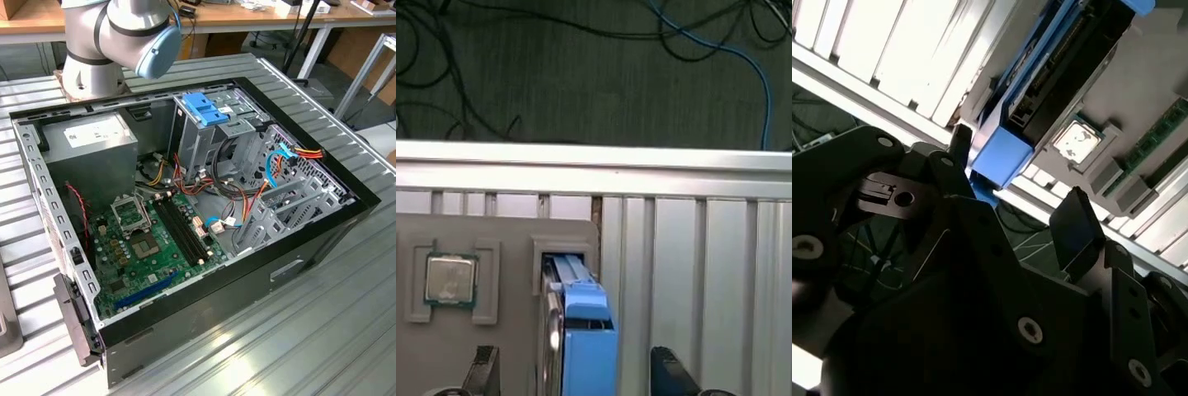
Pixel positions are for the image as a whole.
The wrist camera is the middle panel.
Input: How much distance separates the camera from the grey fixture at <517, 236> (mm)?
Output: Somewhere near 314 millimeters.
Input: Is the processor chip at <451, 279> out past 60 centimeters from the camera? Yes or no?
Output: No
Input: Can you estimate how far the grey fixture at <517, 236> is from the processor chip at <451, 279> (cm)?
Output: Somewhere around 6 centimeters.
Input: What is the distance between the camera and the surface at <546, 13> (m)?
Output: 1.16 meters, roughly.
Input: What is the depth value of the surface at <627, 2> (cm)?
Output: The camera is 119 centimeters from the surface at <627, 2>.
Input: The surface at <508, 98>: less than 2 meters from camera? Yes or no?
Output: Yes
